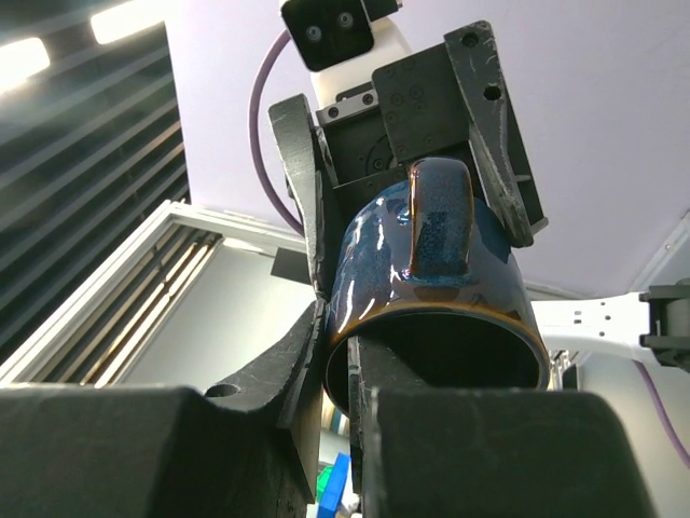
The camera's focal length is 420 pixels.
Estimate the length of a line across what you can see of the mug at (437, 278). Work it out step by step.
Physical span ≈ 5.8 cm
Edges: (332, 292), (518, 268)
Span in the image = √((518 - 332)² + (292 - 268)²) = 188 px
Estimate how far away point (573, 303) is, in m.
0.480
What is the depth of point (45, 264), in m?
2.181
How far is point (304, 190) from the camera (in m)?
0.188
